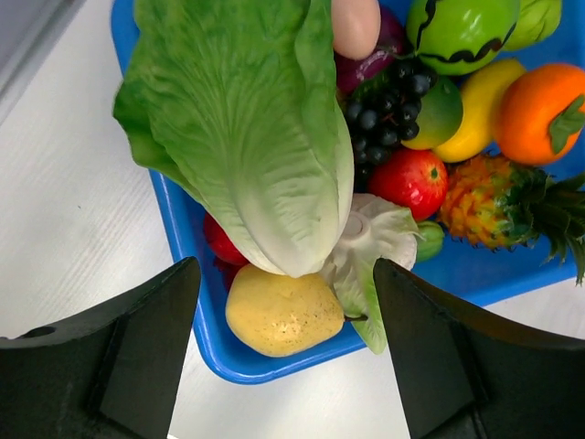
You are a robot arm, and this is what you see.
1. Determine which is closer to the fingertips between the lettuce at <226, 107> and the pineapple. Format: JSON
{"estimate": "lettuce"}
2. How far left or right of the fingertips is the red fruit at <411, 180>? (in centimetres) Format: JSON Use signs: + is left.
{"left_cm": -11.4}
3. Which way is the blue bin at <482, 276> from the gripper, left or right? Format: JSON
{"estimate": "right"}
4. How far ahead, along the approach direction, is the blue bin from the gripper fingers? (in centimetres) Format: JSON
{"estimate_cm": 10.4}
5. Ignoring left-right and up-down, how far ahead of the fingers along the gripper's axis is the red fruit at <411, 180>? (in centimetres) Format: JSON
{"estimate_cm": 17.1}
